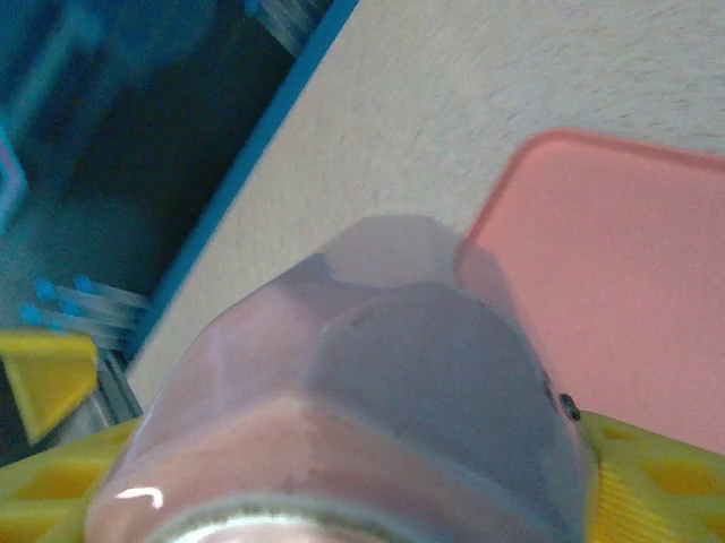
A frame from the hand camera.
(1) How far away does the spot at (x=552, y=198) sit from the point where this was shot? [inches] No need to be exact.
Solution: 14in
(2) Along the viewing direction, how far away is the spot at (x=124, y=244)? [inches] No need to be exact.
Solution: 23in
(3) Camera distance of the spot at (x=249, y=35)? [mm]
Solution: 582mm
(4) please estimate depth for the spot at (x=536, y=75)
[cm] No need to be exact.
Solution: 40cm
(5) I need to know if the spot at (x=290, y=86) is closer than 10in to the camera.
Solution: no
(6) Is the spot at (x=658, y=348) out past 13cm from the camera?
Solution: yes
